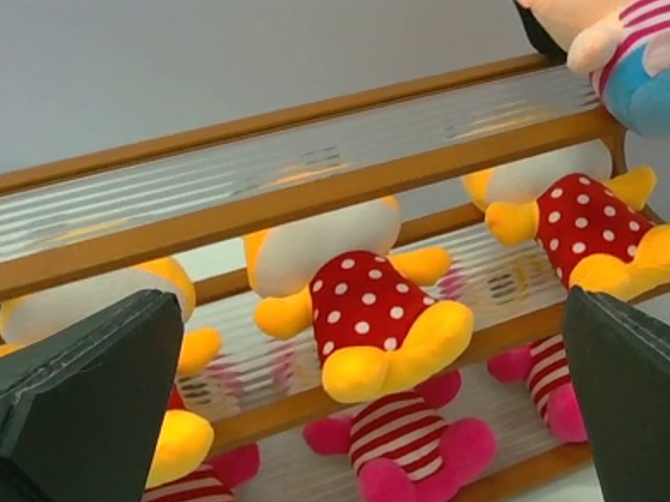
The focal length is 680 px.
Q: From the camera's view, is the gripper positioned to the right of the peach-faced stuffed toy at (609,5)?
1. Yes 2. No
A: 2.
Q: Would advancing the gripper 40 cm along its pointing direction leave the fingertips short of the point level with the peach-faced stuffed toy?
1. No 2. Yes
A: 1.
